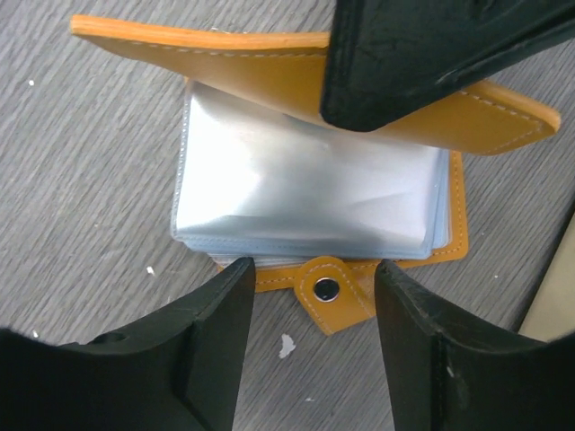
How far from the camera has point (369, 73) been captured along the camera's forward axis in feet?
0.240

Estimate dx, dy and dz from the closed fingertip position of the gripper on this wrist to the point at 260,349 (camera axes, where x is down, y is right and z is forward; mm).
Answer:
(36, -21, 13)

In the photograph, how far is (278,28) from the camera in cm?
14.6

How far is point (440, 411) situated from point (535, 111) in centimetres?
6.2

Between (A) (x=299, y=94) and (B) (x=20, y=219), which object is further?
(B) (x=20, y=219)

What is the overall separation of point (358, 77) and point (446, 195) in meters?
0.092

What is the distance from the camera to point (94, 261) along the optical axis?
15.3 cm

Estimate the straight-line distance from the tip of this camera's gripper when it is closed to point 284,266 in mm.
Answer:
11

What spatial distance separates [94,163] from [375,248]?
10.9 cm

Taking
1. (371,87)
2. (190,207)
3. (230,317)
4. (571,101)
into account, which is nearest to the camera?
(371,87)

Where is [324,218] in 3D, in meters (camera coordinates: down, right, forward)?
(0.001, 0.014, 0.140)

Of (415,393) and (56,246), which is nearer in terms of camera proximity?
(415,393)

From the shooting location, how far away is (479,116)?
82 mm

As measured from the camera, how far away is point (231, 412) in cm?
11.0

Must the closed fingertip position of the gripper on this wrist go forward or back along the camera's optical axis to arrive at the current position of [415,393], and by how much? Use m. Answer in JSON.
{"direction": "back", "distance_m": 0.068}

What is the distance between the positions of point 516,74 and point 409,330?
12.7 centimetres

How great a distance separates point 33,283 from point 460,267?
17.0cm

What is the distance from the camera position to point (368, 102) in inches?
3.09

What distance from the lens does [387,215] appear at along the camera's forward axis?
0.462 ft

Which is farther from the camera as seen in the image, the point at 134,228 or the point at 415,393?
the point at 134,228

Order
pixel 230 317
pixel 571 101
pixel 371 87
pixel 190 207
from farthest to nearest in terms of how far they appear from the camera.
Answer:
pixel 571 101, pixel 190 207, pixel 230 317, pixel 371 87

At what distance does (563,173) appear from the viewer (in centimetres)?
16.1

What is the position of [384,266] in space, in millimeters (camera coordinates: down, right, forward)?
(17, 33, 128)

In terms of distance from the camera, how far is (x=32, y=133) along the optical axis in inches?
5.72

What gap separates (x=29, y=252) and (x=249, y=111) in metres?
0.097

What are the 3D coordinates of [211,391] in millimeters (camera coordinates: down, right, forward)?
(40, -17, 89)

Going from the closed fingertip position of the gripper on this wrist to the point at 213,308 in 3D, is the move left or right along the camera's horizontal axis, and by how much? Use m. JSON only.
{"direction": "left", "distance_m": 0.027}
